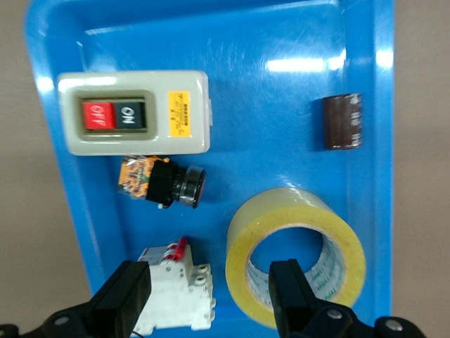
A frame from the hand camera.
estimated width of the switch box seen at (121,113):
6 cm
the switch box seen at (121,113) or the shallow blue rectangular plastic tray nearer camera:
the switch box
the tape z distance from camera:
23 cm
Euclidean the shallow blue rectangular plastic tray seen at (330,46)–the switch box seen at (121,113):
17 cm
